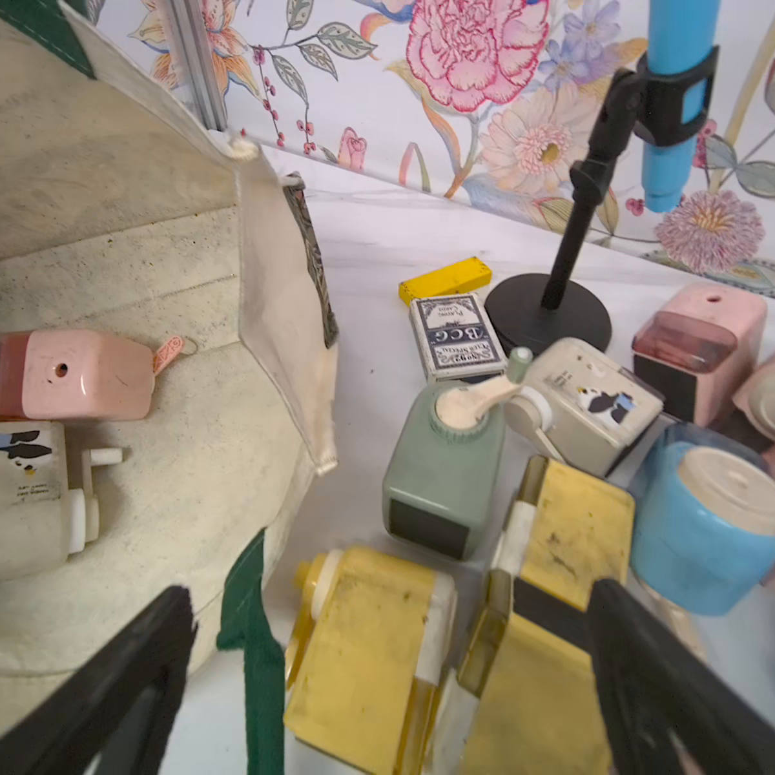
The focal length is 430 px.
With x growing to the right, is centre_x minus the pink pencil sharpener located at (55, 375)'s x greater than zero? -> Yes
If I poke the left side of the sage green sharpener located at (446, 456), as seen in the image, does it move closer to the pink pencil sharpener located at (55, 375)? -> No
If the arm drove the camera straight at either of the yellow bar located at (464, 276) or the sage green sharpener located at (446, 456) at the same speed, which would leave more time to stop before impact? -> The yellow bar
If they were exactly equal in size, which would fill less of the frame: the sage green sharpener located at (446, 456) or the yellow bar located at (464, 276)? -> The yellow bar
